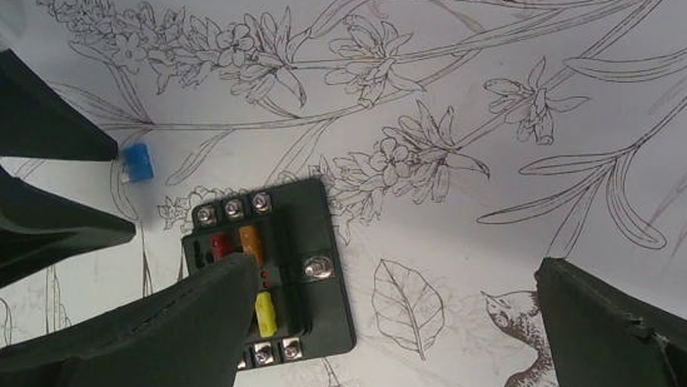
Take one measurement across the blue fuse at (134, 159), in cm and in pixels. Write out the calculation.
Physical span ~ 1.9 cm
Opposite edges: (131, 147), (140, 181)
Span in the image = sqrt((140 - 131)**2 + (181 - 147)**2) = 35 px
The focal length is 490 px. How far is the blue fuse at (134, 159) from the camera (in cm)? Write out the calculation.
Depth = focal length * physical span / span in the image = 490 * 1.9 / 35 = 26.6 cm
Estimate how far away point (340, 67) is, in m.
0.241
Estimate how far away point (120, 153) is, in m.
0.262
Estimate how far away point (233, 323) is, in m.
0.129
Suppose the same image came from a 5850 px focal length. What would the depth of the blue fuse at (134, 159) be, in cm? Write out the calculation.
Depth = focal length * physical span / span in the image = 5850 * 1.9 / 35 = 317.6 cm
